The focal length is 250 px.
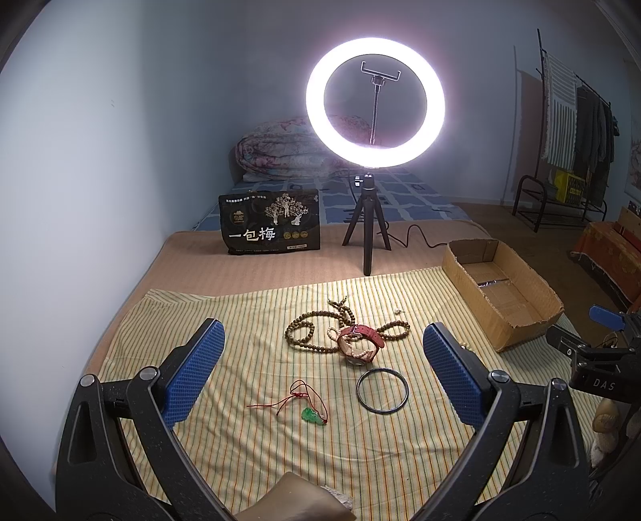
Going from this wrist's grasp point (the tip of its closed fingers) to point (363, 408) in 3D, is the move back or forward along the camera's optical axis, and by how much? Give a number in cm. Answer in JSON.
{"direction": "forward", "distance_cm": 13.4}

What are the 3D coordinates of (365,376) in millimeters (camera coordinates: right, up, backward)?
(61, -170, -308)

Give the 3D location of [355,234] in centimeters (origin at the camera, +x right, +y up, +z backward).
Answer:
(9.4, 5.1, -67.1)

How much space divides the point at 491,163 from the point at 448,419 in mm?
2177

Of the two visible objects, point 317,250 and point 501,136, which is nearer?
point 317,250

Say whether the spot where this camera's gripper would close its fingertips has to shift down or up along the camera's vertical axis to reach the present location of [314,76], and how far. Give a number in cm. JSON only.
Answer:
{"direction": "up", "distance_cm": 35.2}

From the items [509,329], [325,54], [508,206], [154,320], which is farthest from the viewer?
[508,206]

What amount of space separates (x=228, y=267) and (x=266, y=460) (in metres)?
0.425

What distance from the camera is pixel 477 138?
156.4cm

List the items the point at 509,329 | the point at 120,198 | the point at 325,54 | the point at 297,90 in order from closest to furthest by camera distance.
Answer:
the point at 509,329, the point at 325,54, the point at 120,198, the point at 297,90

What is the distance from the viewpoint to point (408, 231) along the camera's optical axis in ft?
2.110

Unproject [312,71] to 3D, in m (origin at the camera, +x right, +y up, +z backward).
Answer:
(-0.015, 0.325, -0.358)

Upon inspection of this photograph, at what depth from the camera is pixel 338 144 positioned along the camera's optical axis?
43.9cm

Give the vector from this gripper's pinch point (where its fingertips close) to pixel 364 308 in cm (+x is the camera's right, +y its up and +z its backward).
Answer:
(7.7, -6.4, -29.4)

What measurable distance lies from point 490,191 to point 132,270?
2454 millimetres

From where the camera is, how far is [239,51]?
1083mm

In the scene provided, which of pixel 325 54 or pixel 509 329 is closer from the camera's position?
pixel 509 329

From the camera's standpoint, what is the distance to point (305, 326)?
15.56 inches

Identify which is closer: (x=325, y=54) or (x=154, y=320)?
(x=325, y=54)

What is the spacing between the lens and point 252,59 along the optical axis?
3.738 ft

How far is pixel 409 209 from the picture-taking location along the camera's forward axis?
0.855 metres

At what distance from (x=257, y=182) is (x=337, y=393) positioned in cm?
114.1

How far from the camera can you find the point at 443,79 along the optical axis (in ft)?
4.374

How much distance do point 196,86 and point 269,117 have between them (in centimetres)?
71.0

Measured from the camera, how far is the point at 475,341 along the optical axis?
0.333 metres

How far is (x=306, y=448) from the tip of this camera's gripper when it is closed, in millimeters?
211

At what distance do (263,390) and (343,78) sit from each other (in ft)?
5.668
